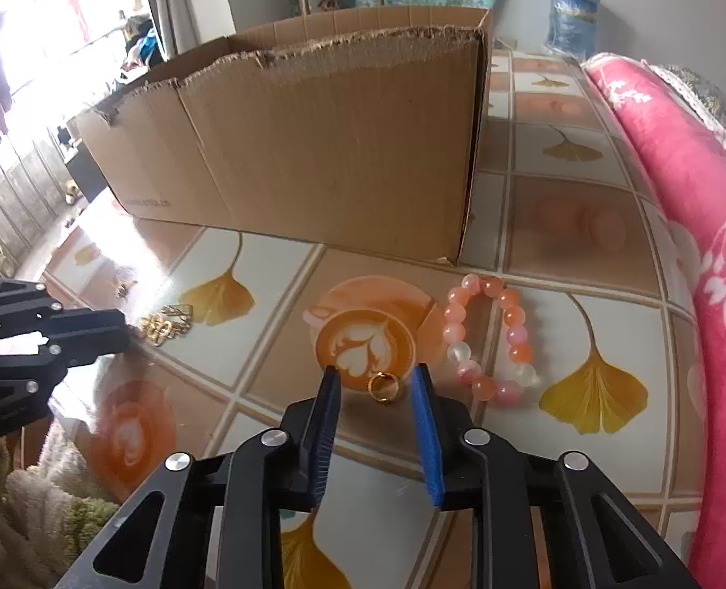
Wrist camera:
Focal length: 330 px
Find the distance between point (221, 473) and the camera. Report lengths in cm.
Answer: 6.8 centimeters
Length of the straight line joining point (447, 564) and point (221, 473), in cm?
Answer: 8.3 centimeters
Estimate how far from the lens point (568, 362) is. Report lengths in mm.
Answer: 118 millimeters
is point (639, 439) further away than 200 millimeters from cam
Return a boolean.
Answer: false
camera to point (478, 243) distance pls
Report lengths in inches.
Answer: 6.6 inches
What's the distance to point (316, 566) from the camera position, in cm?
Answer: 8.7 centimeters
